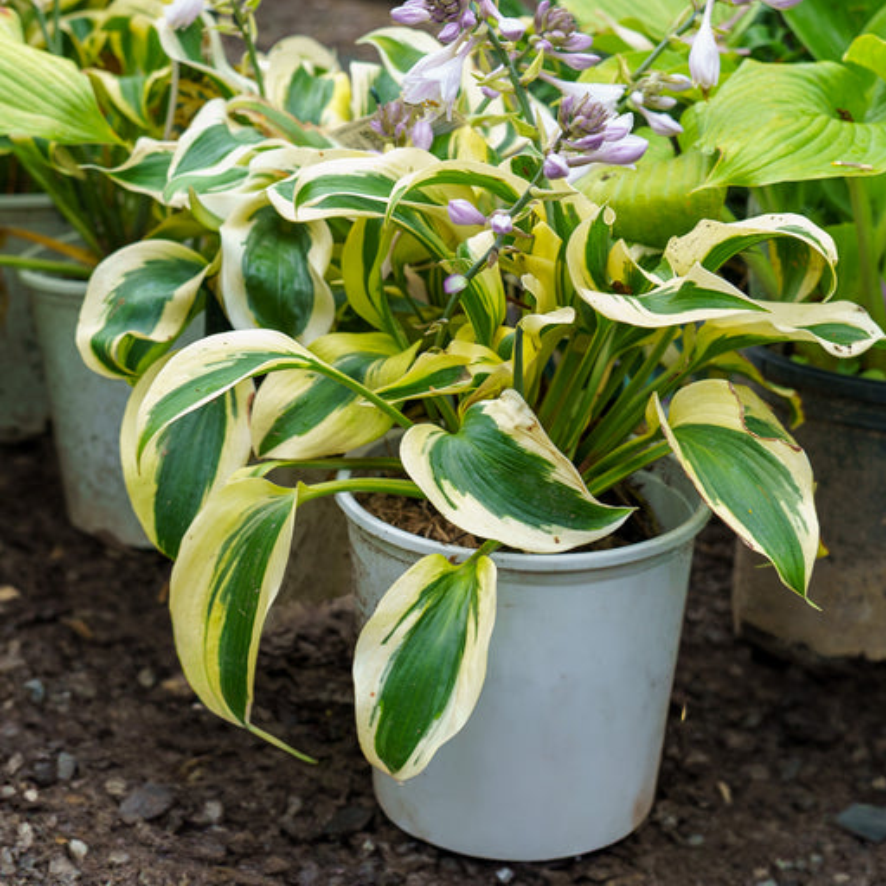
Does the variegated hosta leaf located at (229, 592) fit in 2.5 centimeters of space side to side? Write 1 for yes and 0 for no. 0
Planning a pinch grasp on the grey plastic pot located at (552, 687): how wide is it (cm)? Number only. 18.2
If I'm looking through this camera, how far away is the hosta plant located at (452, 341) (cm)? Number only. 98.8
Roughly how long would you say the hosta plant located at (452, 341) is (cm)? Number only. 44.6
